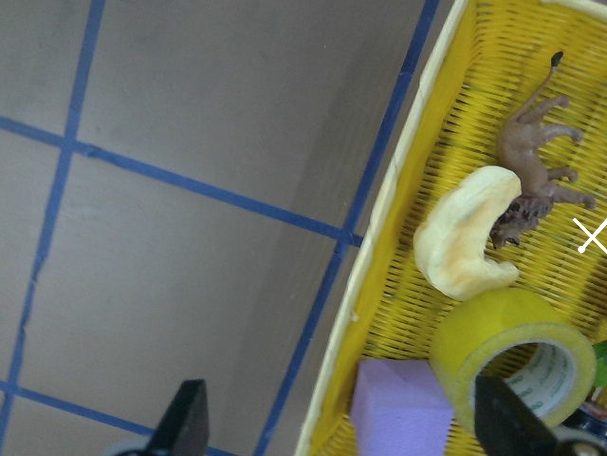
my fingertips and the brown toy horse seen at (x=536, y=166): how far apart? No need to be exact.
approx. 24 centimetres
